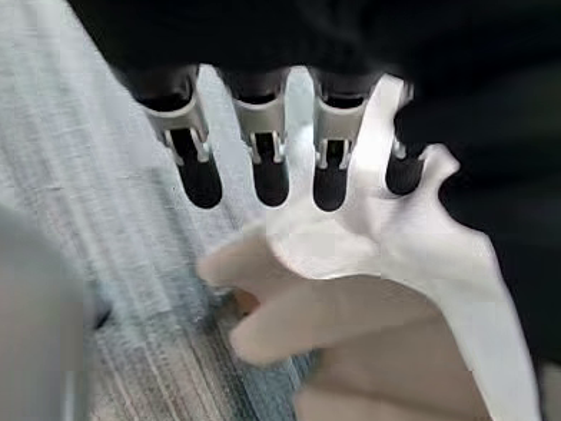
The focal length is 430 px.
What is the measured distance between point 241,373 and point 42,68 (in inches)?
20.60

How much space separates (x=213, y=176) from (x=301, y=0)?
9.6 cm

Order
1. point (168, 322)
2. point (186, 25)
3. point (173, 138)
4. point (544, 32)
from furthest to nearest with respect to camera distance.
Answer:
point (168, 322), point (173, 138), point (186, 25), point (544, 32)

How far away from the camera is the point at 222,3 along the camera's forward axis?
3.04 inches

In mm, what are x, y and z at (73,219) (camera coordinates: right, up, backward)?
(-289, -16, -623)

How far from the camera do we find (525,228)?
59 mm

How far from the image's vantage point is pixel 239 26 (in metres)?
0.082

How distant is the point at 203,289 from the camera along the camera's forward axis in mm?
660

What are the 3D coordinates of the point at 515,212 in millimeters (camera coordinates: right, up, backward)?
(33, 0, -59)

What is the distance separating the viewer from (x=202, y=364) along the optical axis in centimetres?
63.5

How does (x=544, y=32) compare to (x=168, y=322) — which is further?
(x=168, y=322)

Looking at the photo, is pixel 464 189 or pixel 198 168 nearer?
pixel 464 189

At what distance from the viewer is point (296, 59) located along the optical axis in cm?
9.0

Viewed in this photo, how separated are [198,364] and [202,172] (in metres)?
0.542

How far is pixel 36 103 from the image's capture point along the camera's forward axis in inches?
25.17

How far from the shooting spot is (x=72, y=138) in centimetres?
64.3

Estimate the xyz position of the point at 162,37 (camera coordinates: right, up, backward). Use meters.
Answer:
(-0.022, 0.032, -0.087)

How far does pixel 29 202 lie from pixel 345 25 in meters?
0.646

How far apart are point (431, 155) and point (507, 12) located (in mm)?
136

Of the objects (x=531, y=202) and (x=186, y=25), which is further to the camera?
(x=186, y=25)

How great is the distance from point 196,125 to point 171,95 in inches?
0.71

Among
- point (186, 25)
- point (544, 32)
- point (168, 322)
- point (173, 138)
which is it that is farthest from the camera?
point (168, 322)

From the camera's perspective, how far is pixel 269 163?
0.171m
